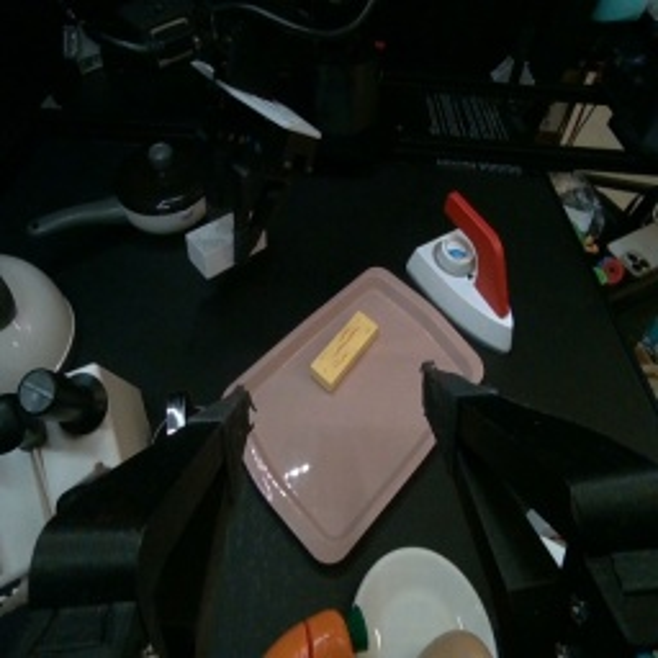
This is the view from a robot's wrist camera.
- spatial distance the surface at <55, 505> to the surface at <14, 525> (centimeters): 2.2
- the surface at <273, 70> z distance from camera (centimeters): 30.8
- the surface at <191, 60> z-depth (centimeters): 28.0
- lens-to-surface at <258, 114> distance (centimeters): 30.3
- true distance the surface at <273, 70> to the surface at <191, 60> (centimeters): 6.1
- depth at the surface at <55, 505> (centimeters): 22.4
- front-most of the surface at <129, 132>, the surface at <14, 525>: surface at <14, 525>
